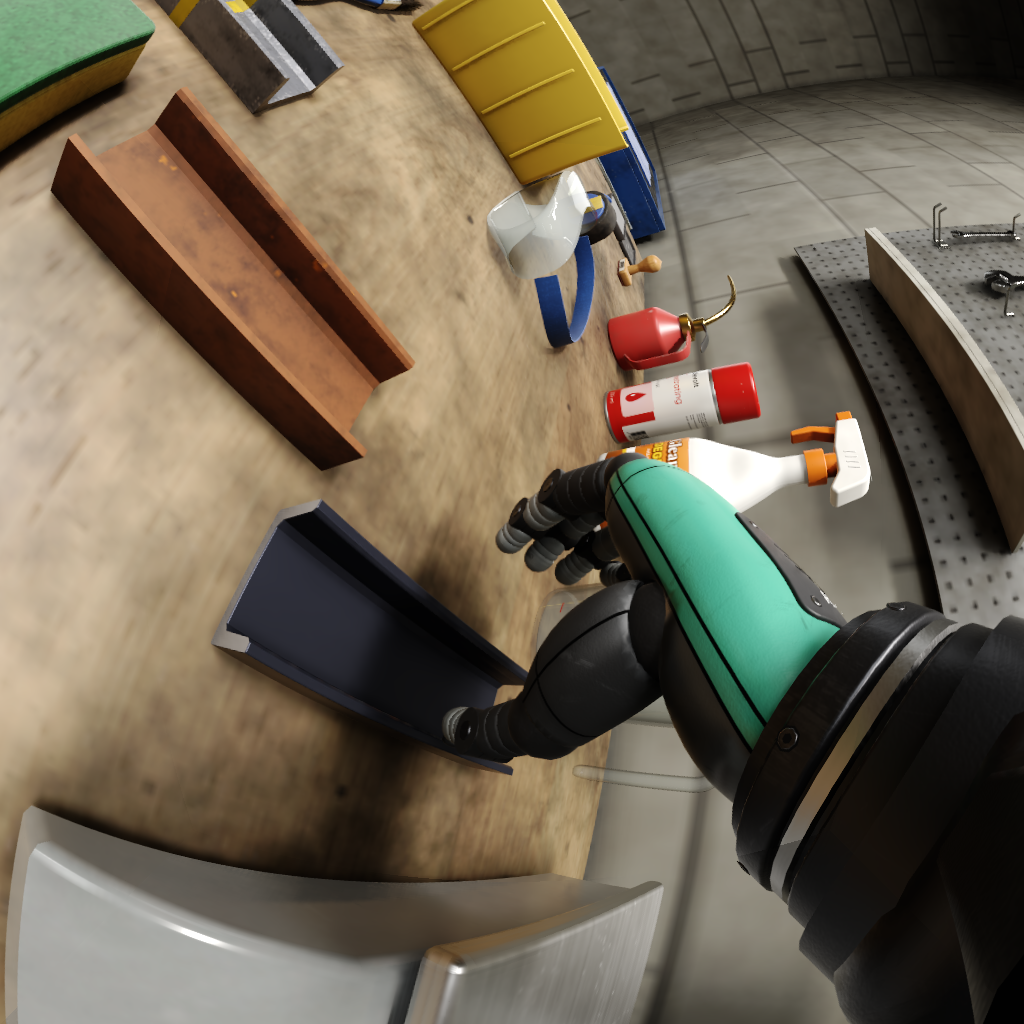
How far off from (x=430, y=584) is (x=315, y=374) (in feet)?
0.399

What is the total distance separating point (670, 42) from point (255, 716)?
357.6 cm

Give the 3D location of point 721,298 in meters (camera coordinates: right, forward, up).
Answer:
(0.398, 0.771, 0.405)

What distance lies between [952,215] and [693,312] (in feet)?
2.415

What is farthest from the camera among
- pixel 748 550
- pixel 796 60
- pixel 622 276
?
pixel 796 60

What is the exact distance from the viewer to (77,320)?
0.101 meters

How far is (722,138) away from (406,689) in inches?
90.98

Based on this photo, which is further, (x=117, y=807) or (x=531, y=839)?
(x=531, y=839)

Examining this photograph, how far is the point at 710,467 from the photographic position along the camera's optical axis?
39.6 centimetres

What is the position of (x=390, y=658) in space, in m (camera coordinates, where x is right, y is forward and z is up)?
(-0.056, 0.205, -0.067)

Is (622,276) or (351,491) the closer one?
(351,491)

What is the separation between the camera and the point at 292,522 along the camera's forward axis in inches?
6.49

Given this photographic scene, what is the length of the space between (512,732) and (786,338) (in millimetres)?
753

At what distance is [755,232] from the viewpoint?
85.8 cm

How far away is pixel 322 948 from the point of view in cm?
7.5

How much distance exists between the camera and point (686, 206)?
1.110 m

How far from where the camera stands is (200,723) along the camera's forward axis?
0.420 feet

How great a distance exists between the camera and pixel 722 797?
34.5cm

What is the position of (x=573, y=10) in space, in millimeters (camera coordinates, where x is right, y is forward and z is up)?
(382, 1708, 3119)

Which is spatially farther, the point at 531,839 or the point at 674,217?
the point at 674,217

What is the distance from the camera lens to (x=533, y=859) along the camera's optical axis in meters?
0.288

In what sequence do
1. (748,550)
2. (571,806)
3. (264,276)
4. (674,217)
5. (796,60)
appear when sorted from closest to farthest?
1. (748,550)
2. (264,276)
3. (571,806)
4. (674,217)
5. (796,60)

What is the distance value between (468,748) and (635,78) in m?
3.532
